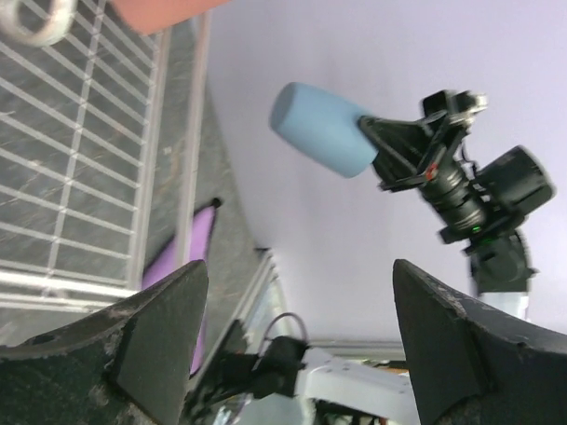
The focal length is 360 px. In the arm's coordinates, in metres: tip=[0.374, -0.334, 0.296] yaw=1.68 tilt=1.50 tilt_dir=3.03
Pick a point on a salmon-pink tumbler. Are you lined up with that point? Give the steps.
Salmon-pink tumbler: pixel (150, 11)
Spot straight below the gripper: left of the picture
Offset right in the picture ≈ 0.059 m
Offset up in the picture ≈ 0.323 m
Picture right, in the arm's axes = (cos(yaw), sin(yaw)) = (cos(1.68), sin(1.68)) = (-0.109, 0.994)
Picture up, in the arm's axes = (-sin(yaw), cos(yaw)) = (-0.994, -0.109)
Move = offset right * picture right + offset up * picture up = 0.059 * (-0.109, 0.994) + 0.323 * (-0.994, -0.109) = (-0.327, 0.023) m
Goal = tip + move = (0.374, -0.334) + (-0.327, 0.023) = (0.047, -0.311) m
Length of the move = sqrt((-0.327)^2 + 0.023^2) = 0.328 m
Lined up (within 0.02 m)? 0.328 >= 0.02, so no
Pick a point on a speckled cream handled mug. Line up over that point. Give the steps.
Speckled cream handled mug: pixel (62, 6)
Spot straight below the gripper: left of the picture
Offset right in the picture ≈ -0.030 m, ignoring height (the point only appears right of the landing spot because of the viewpoint)
Offset up in the picture ≈ 0.193 m
Picture right, in the arm's axes = (cos(yaw), sin(yaw)) = (cos(1.68), sin(1.68)) = (-0.109, 0.994)
Picture up, in the arm's axes = (-sin(yaw), cos(yaw)) = (-0.994, -0.109)
Move = offset right * picture right + offset up * picture up = -0.030 * (-0.109, 0.994) + 0.193 * (-0.994, -0.109) = (-0.189, -0.051) m
Goal = tip + move = (0.374, -0.334) + (-0.189, -0.051) = (0.185, -0.385) m
Length of the move = sqrt((-0.189)^2 + (-0.051)^2) = 0.196 m
Already lined up (within 0.02 m)? 0.196 >= 0.02, so no
